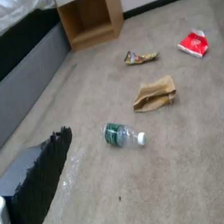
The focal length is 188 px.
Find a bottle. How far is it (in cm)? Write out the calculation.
Position in the image: (123, 135)
Edge pixels: (103, 132), (145, 141)
Apparent size = √((145 - 103)² + (141 - 132)²) = 43 px
True size ≈ 15.7 cm
Depth = focal length · true size / apparent size = 188 · 15.7 / 43 = 68.6 cm
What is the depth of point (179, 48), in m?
0.989
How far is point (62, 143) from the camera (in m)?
0.111
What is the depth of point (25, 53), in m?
1.197
